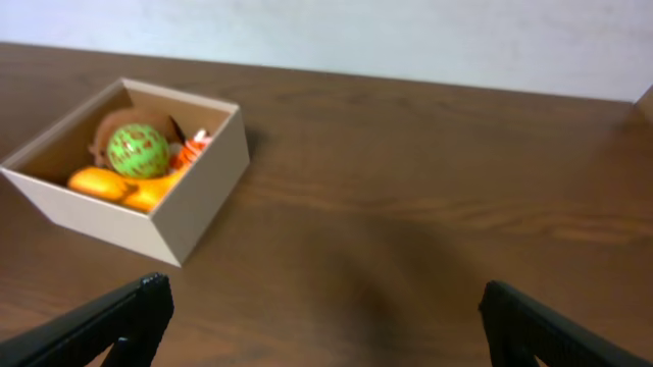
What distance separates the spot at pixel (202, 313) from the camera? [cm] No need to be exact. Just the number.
35

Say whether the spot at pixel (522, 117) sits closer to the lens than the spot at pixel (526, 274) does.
No

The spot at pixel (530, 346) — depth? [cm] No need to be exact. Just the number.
8

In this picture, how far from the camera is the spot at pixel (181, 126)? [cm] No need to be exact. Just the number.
47

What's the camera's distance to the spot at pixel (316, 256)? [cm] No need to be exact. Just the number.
40

